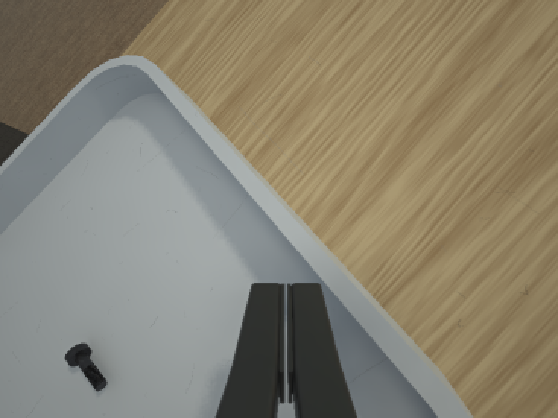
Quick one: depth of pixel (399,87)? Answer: 15.0 centimeters
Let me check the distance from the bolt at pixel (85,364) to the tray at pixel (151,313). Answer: 4.2 centimeters
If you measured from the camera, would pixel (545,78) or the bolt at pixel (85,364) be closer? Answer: pixel (545,78)
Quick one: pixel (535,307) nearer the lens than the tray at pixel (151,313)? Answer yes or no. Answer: yes
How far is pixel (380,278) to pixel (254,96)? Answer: 12.9 centimeters
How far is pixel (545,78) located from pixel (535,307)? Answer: 9.7 centimeters
